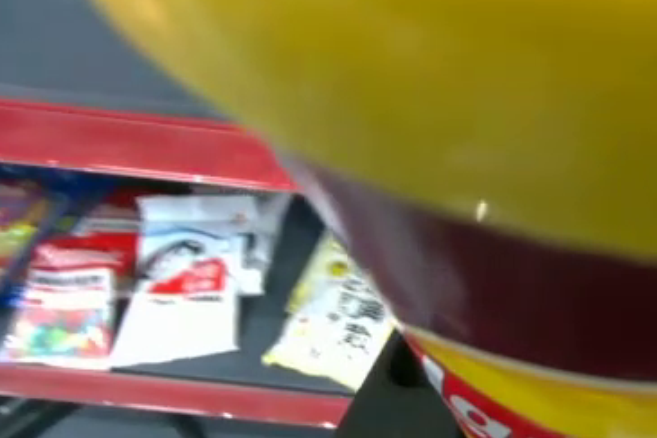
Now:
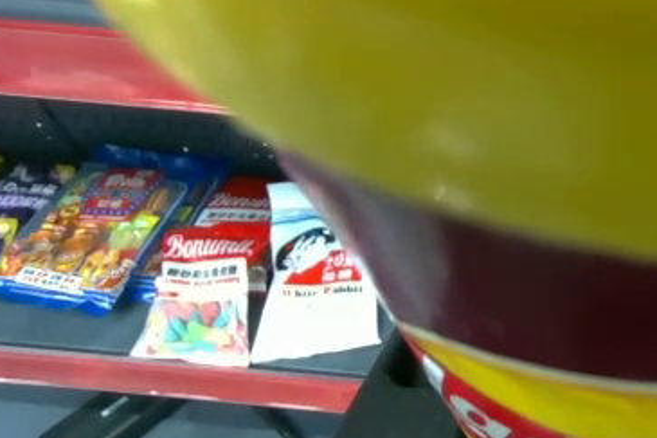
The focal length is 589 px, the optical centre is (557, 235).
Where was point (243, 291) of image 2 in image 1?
[106, 299]
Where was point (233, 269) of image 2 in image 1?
[97, 278]
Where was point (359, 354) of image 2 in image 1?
[213, 359]
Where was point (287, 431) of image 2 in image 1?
[187, 432]
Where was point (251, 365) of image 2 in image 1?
[112, 368]
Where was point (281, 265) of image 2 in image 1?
[145, 275]
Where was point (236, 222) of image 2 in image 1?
[107, 233]
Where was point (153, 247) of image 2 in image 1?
[28, 256]
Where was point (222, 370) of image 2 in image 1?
[82, 374]
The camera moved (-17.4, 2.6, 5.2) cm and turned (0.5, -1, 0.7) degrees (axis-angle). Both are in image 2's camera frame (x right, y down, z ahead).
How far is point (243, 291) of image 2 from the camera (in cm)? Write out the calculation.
Match in image 1: (106, 299)
Lens distortion: small
Corrected for the turn = (106, 299) rotated by (-0.5, 1, -0.7) degrees = (122, 309)
Disparity in x = 122 - 243 = -121 px
Pixels from centre = 122 - 557 = -435 px
Depth = (focal length * move right - pixels from centre * move ahead) / disparity = (589 * (-17.4) - (-435) * 5.2) / (-121) = (-10248.6 - (-2262)) / (-121) = -7986.6 / (-121) = 66.0 cm
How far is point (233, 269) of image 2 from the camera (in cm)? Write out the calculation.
Match in image 1: (97, 278)
Lens distortion: small
Corrected for the turn = (97, 278) rotated by (-0.5, 1, -0.7) degrees = (114, 288)
Disparity in x = 114 - 233 = -119 px
Pixels from centre = 114 - 557 = -443 px
Depth = (focal length * move right - pixels from centre * move ahead) / disparity = (589 * (-17.4) - (-443) * 5.2) / (-119) = (-10248.6 - (-2303.6)) / (-119) = -7945 / (-119) = 66.8 cm
